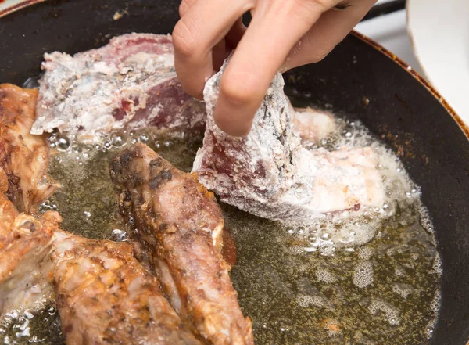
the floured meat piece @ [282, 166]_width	6 cm
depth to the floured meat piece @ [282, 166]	33 cm
